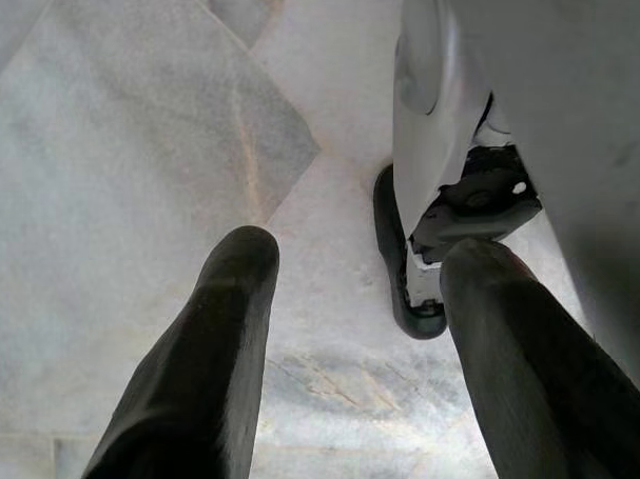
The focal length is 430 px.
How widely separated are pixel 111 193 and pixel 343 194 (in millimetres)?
277

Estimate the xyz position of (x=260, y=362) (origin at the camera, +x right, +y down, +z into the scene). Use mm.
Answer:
(-13, 26, 92)

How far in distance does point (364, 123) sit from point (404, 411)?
35.8 centimetres

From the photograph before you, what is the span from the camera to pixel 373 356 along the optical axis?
0.532m

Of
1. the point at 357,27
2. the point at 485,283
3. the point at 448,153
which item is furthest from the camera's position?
the point at 357,27

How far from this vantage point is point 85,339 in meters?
0.541

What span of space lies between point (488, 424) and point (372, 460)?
0.529 m

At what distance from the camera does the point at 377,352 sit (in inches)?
20.92

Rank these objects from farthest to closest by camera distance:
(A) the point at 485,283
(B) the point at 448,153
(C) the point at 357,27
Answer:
(C) the point at 357,27
(B) the point at 448,153
(A) the point at 485,283

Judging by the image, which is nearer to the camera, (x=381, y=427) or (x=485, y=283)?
(x=485, y=283)

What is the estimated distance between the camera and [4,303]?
539mm

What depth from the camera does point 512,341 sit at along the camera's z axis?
0.069 metres

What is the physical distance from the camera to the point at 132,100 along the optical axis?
0.504 meters

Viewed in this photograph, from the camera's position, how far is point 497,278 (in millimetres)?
81

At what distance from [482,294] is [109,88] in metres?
0.537

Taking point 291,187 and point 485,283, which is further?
point 291,187

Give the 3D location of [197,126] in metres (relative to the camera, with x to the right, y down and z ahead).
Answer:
(-0.143, -0.132, 0.505)

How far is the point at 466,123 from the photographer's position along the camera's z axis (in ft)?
0.502

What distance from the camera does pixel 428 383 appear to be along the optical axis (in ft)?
1.755

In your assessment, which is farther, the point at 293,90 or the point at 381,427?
the point at 381,427

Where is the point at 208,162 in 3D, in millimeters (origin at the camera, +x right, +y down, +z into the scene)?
(-132, -91, 509)

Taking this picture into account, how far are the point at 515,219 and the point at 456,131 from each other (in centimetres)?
9.4

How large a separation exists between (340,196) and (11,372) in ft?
1.538
